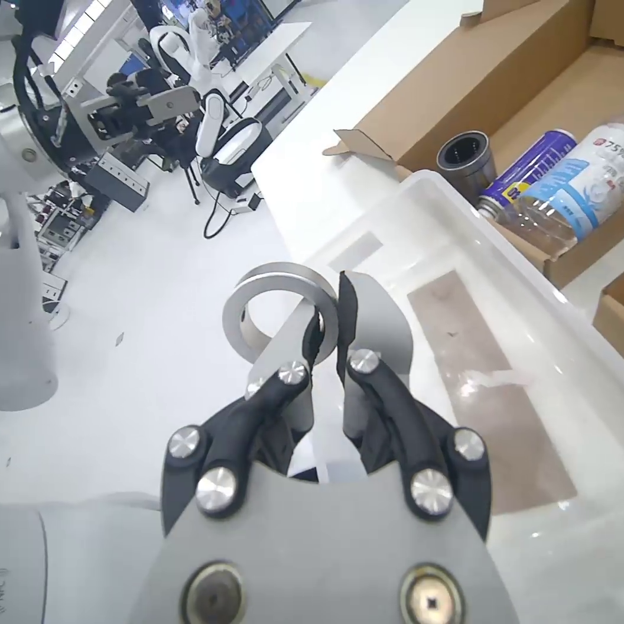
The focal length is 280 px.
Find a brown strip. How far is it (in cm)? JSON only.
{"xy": [529, 475], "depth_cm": 20.2}
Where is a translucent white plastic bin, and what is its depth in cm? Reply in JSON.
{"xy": [426, 233], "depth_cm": 32.9}
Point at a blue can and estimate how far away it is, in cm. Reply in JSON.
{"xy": [555, 143], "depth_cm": 25.1}
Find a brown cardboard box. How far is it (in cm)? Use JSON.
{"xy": [521, 70], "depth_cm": 31.4}
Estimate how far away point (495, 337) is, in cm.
25.8
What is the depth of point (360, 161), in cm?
49.7
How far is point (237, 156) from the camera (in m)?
2.33
